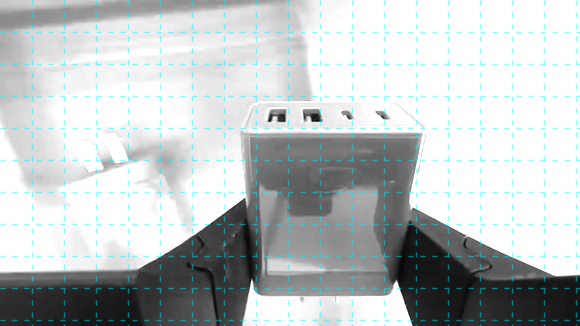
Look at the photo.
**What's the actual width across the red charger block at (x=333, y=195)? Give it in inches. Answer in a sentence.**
A grasp on the red charger block at (x=333, y=195) requires a jaw opening of about 1.7 inches.

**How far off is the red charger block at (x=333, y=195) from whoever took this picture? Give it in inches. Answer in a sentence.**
The depth of the red charger block at (x=333, y=195) is 3.0 inches.

